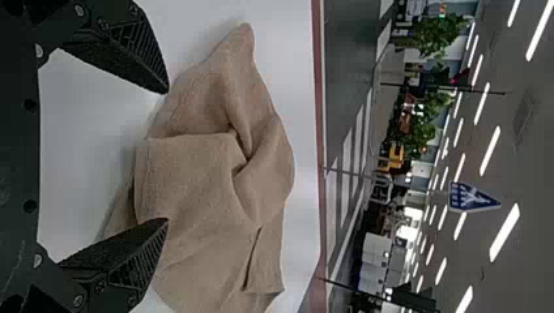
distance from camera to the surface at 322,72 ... 10.4 ft
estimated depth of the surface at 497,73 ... 21.9 ft
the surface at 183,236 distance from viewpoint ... 0.9 ft
